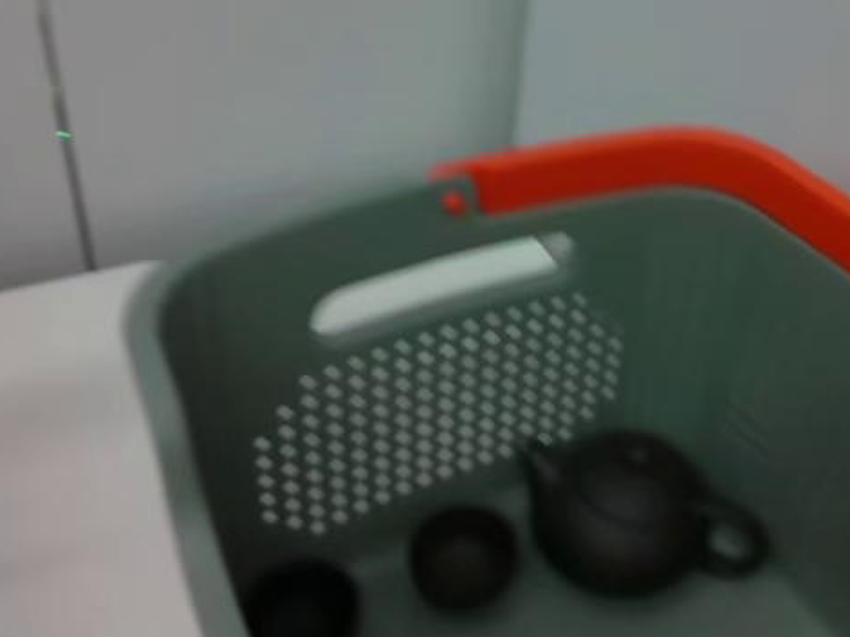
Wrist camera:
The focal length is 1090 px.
camera-to-teapot distance (inches) = 18.1
the teapot physical width (inches) = 3.3
